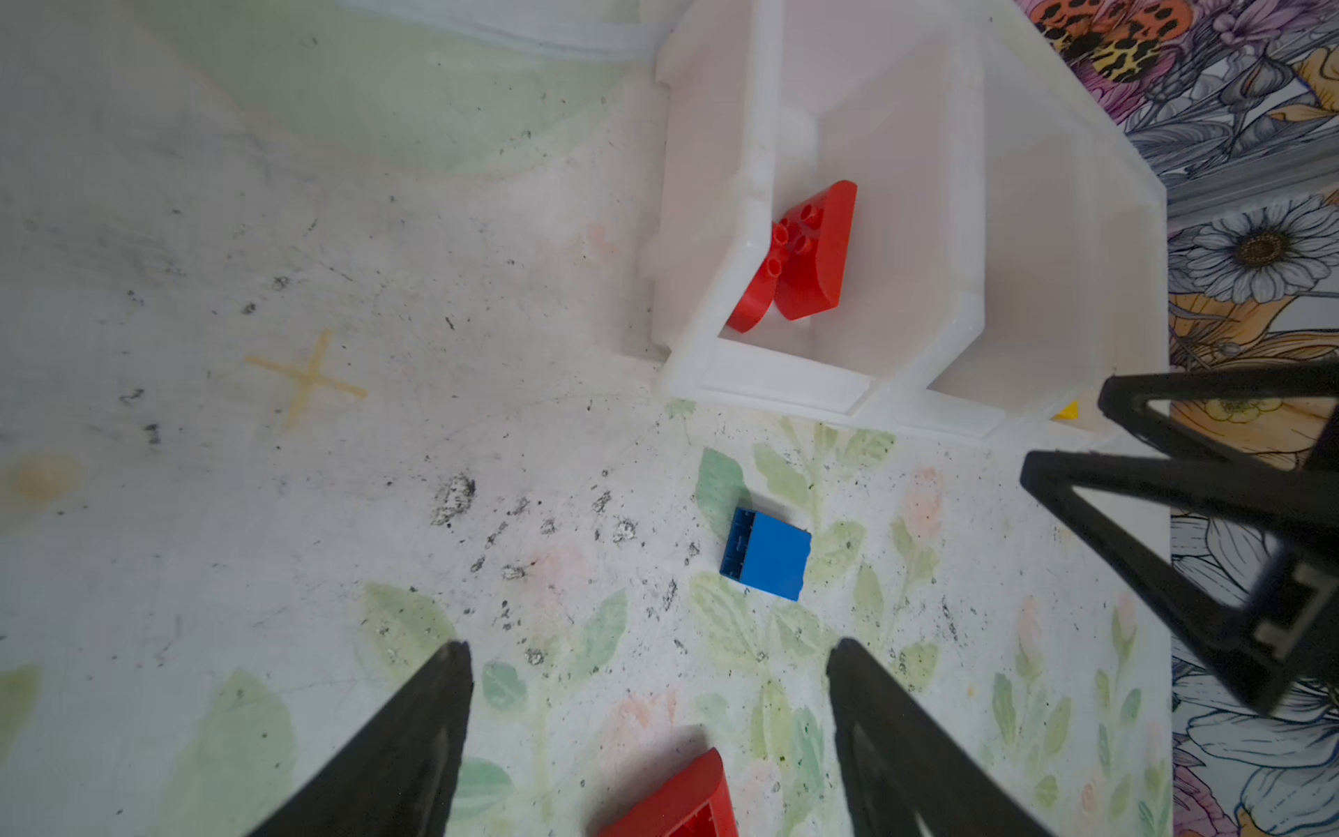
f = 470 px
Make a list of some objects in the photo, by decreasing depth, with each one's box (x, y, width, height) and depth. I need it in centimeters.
- red plastic block: [774, 181, 83, 140]; 22.2 cm
- white plastic bin: [640, 0, 525, 446]; 21.9 cm
- red plastic block: [727, 223, 63, 110]; 21.6 cm
- blue toy block: [720, 508, 91, 93]; 21.5 cm

